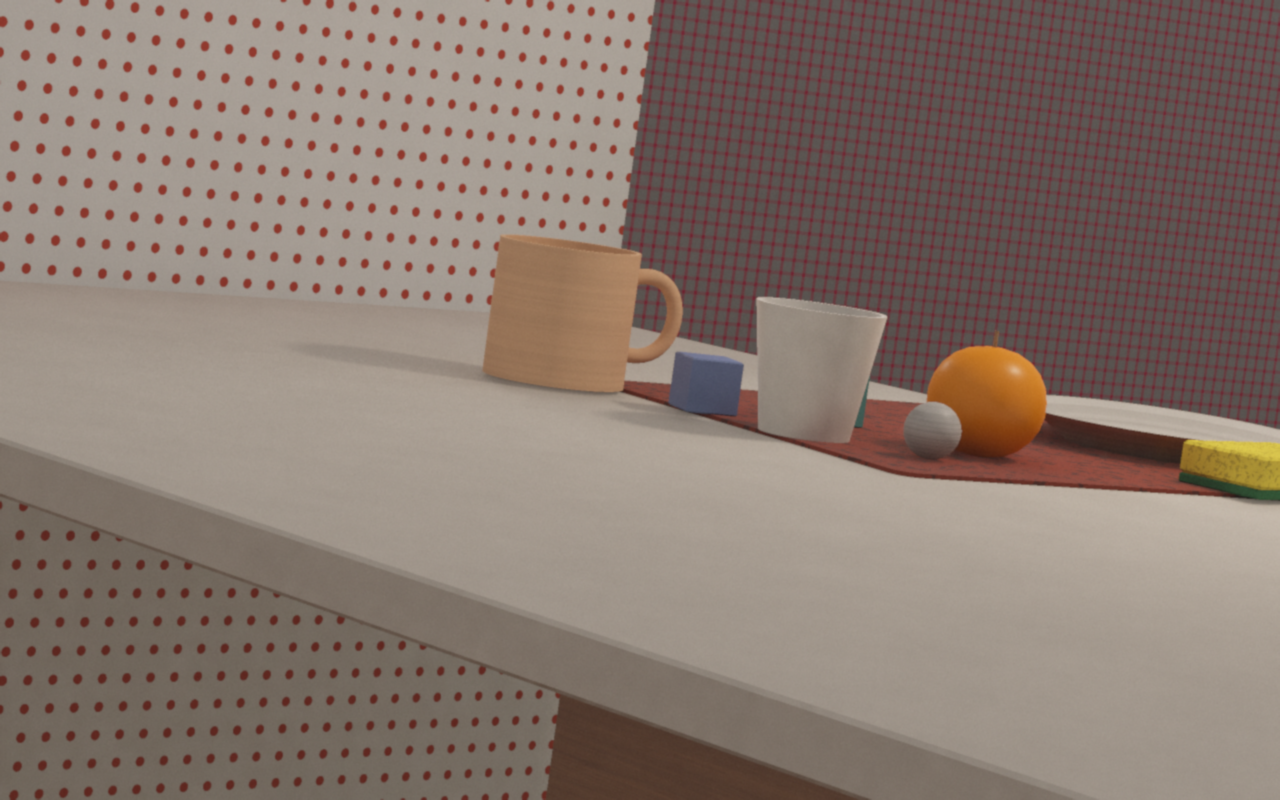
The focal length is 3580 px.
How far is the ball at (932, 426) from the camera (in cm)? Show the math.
Physical size ~ 3.4 cm
Opposite edges: (932, 402), (932, 459)
Size in the image = 459 - 402 = 57 px
Distance from the camera = focal length * physical size / size in the image = 3580 * 3.4 / 57 = 213.5 cm
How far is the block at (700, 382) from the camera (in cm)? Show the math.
Physical size ~ 4.3 cm
Opposite edges: (672, 379), (740, 388)
Size in the image = sqrt((740 - 672)**2 + (388 - 379)**2) = 69 px
Distance from the camera = focal length * physical size / size in the image = 3580 * 4.3 / 69 = 223.1 cm
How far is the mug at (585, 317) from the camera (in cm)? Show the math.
Physical size ~ 9.2 cm
Opposite edges: (576, 389), (595, 244)
Size in the image = sqrt((595 - 576)**2 + (389 - 244)**2) = 146 px
Distance from the camera = focal length * physical size / size in the image = 3580 * 9.2 / 146 = 225.6 cm
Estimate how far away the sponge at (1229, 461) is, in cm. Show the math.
Physical size ~ 3.1 cm
Opposite edges: (1228, 492), (1230, 441)
Size in the image = sqrt((1230 - 1228)**2 + (492 - 441)**2) = 51 px
Distance from the camera = focal length * physical size / size in the image = 3580 * 3.1 / 51 = 217.6 cm
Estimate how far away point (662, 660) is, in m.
1.336
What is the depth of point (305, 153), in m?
2.627
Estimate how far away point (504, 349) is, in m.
2.250
